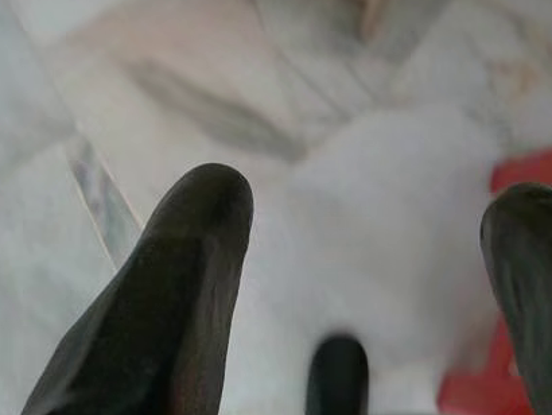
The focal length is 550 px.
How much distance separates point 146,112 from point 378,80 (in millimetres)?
302

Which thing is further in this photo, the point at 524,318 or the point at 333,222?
the point at 333,222

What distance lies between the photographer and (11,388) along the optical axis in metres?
0.659

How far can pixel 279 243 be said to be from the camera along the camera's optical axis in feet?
2.198

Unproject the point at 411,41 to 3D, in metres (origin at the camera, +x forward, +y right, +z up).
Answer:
(0.722, 0.183, 0.225)

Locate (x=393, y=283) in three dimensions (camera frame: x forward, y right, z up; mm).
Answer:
(655, 141, -91)

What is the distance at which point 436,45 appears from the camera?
0.722 metres

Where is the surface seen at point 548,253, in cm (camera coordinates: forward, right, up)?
(7.5, 3.9, -0.7)

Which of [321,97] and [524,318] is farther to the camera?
[321,97]

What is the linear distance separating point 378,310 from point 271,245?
0.490 ft

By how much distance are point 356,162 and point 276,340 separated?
0.772 feet

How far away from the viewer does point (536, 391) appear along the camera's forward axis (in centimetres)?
8.1

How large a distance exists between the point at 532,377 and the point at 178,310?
55 millimetres

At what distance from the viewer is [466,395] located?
57.7 cm

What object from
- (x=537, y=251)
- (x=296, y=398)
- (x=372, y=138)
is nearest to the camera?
(x=537, y=251)

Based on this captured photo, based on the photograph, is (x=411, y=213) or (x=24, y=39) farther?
(x=24, y=39)

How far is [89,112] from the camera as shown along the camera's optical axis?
2.341ft

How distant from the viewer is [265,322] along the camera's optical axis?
652mm

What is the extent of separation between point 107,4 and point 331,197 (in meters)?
0.399

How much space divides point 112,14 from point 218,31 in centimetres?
14.5

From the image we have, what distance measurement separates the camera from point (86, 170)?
2.292 ft

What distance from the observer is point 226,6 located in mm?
737

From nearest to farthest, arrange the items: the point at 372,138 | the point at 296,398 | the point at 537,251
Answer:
the point at 537,251 < the point at 296,398 < the point at 372,138
